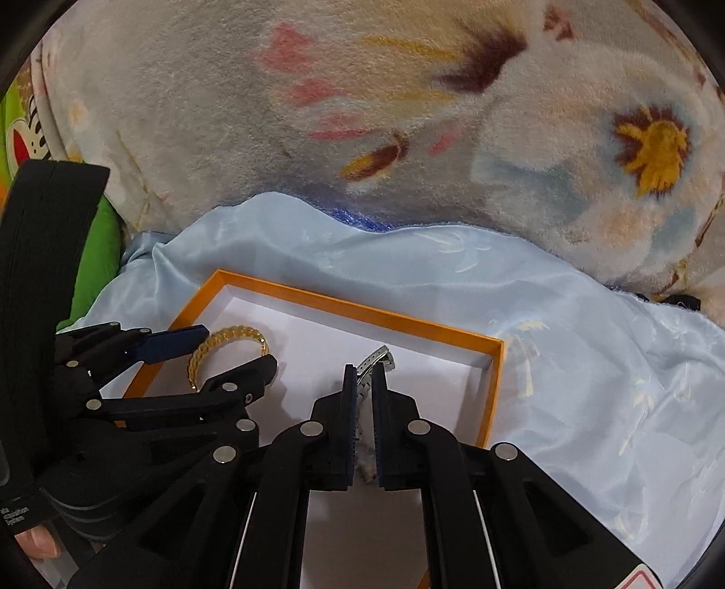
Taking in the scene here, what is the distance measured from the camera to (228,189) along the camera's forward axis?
0.752 feet

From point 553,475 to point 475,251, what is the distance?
0.464 ft

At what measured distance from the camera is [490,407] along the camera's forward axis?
0.110 m

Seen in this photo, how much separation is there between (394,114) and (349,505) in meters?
0.219

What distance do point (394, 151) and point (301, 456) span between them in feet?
0.576

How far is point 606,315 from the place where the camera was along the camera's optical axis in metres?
0.124

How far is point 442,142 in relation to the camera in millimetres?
149

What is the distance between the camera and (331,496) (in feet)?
0.384

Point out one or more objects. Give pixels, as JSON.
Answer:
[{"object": "silver band", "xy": [369, 366]}]

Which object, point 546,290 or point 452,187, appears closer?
point 546,290

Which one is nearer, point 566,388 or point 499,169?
point 566,388

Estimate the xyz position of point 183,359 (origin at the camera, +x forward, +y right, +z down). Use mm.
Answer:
(176, -136, 41)

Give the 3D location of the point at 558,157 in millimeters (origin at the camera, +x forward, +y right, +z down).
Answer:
(123, 119, -90)

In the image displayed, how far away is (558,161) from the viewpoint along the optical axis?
125 mm

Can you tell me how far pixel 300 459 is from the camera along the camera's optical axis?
0.211 feet

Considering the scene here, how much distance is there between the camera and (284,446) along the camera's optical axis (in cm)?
6.8

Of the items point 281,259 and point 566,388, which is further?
point 281,259

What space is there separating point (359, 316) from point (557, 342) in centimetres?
11.6
